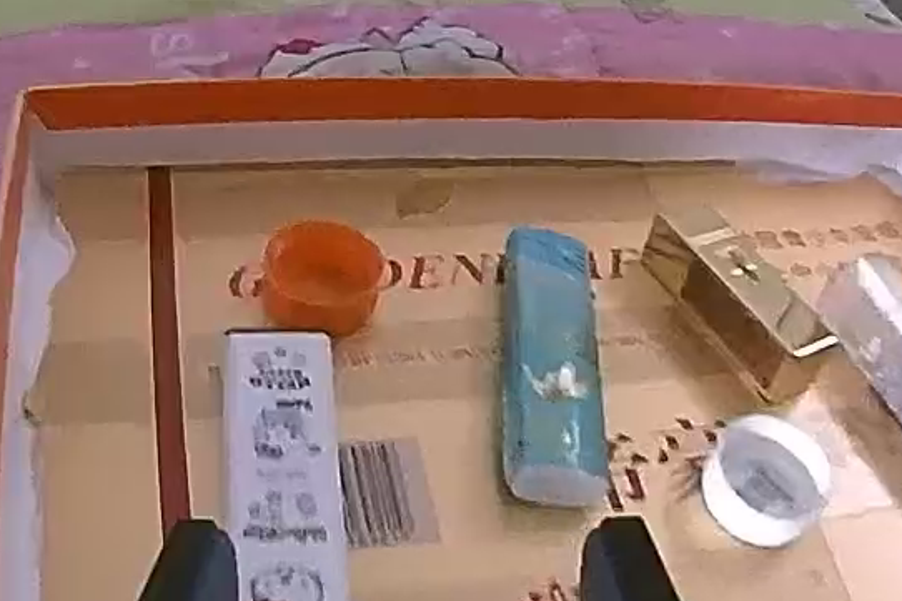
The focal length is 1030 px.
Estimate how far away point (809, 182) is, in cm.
32.4
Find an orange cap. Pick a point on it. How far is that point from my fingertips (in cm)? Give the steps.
Where the fingertips would meet: pixel (414, 545), depth ~ 13.1 cm
Orange cap: pixel (322, 272), depth ~ 25.7 cm
Forward = object depth - fingertip depth = 25.7 - 13.1 = 12.6 cm
Right of the fingertips ~ -2.3 cm
Down from the fingertips ~ -3.6 cm
Straight-line distance = sqrt(forward**2 + right**2 + down**2) = sqrt(12.6**2 + (-2.3)**2 + (-3.6)**2) = 13.3 cm
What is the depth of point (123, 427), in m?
0.22
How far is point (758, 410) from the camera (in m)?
0.25
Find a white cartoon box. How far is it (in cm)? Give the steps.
Position in the image: (283, 451)
Edge pixels: (223, 503), (345, 494)
Apparent span = sqrt((345 - 223)**2 + (503 - 494)**2) = 122 px
Physical span ~ 2.5 cm
Depth = focal length * physical span / apparent span = 1030 * 2.5 / 122 = 21.1 cm
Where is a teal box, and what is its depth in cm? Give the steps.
Position in the image: (550, 363)
Edge pixels: (498, 370), (600, 366)
Apparent span = sqrt((600 - 498)**2 + (370 - 366)**2) = 102 px
Physical span ~ 2.4 cm
Depth = focal length * physical span / apparent span = 1030 * 2.4 / 102 = 24.2 cm
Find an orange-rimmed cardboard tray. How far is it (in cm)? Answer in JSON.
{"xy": [896, 114], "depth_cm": 32.2}
